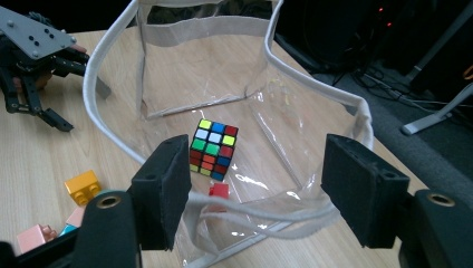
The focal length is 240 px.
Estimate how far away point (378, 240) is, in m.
0.072
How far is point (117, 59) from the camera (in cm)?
47.2
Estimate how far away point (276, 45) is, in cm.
61.4
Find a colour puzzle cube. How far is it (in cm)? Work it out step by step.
Position in the image: (214, 141)
Opposite edges: (204, 173), (220, 123)
Apparent size = √((220 − 204)² + (173 − 123)²) = 52 px
Real size ≈ 7.4 cm
Depth = focal length × real size ÷ apparent size = 240 × 7.4 ÷ 52 = 34.2 cm
